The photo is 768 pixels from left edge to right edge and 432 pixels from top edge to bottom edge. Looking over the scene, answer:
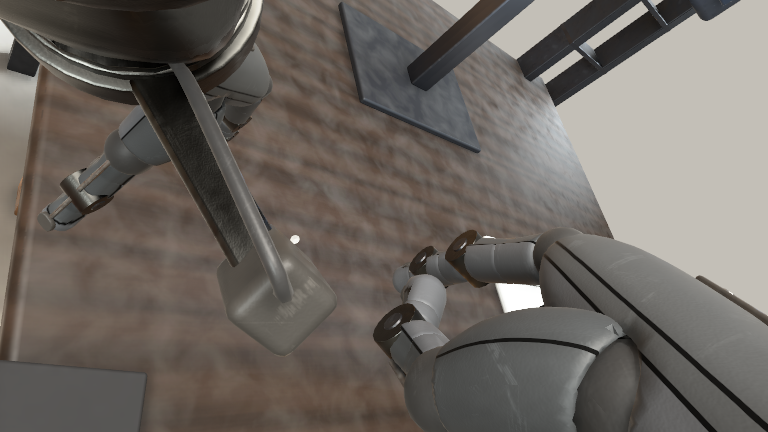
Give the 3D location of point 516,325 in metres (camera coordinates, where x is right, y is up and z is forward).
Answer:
(0.023, -0.019, 0.085)

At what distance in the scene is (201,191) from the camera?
113 mm

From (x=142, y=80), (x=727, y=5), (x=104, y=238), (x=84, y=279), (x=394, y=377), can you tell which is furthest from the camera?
(x=727, y=5)

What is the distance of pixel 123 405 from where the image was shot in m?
0.42

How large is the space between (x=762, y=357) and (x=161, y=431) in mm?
476

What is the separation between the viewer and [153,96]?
0.12m

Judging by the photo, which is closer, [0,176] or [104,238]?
[104,238]

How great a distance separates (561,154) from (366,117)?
2.927 ft

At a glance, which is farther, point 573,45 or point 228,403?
point 573,45

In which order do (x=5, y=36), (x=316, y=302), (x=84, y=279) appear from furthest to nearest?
(x=5, y=36)
(x=84, y=279)
(x=316, y=302)

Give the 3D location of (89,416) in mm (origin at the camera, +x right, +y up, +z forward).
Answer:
(-236, -161, 396)

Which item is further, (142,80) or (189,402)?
(189,402)

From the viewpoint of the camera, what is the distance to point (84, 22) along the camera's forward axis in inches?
3.66

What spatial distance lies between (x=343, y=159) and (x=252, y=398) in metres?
0.40

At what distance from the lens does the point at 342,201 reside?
2.427ft

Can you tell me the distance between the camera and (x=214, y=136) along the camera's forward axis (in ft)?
0.31

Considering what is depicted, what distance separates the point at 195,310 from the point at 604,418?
49.4 cm

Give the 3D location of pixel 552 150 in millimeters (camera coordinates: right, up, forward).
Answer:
(517, 201, 1517)

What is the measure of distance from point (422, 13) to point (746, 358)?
4.483ft

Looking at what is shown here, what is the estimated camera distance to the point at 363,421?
0.58 metres

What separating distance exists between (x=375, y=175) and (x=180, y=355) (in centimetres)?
44.5

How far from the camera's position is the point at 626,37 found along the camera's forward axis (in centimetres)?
166.7

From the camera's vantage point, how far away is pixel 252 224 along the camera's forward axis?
0.09 metres
